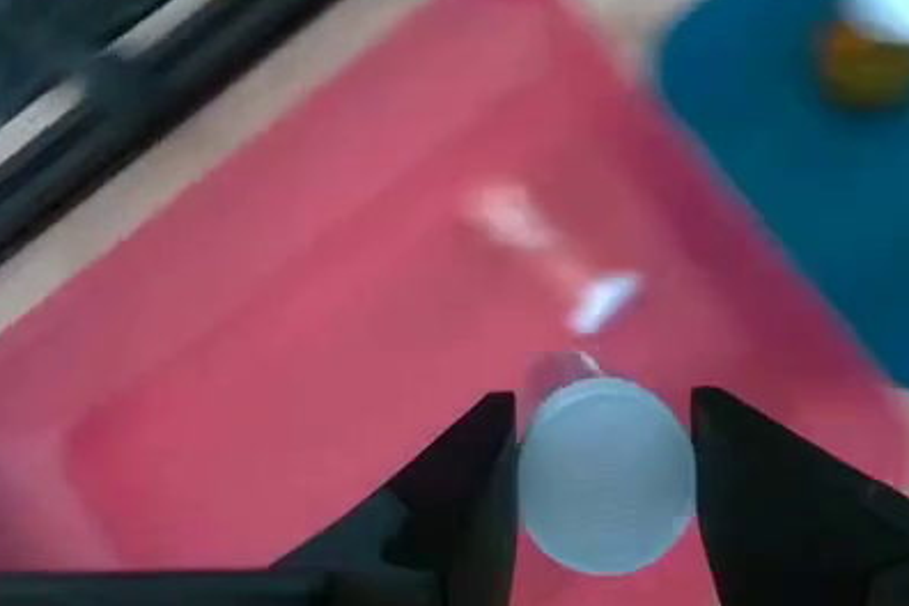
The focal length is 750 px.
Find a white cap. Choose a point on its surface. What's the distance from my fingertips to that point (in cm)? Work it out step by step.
Where the fingertips would meet: pixel (601, 425), depth: about 11.0 cm
White cap: pixel (604, 469), depth: about 10.3 cm
Forward = object depth - fingertip depth = 10.3 - 11.0 = -0.7 cm
Right of the fingertips: about 0.0 cm
Down from the fingertips: about 0.5 cm
Total distance = sqrt(forward^2 + right^2 + down^2) = sqrt((-0.7)^2 + 0.0^2 + 0.5^2) = 0.9 cm
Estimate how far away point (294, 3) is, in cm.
27.2
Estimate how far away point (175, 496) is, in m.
0.277
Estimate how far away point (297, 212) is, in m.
0.271
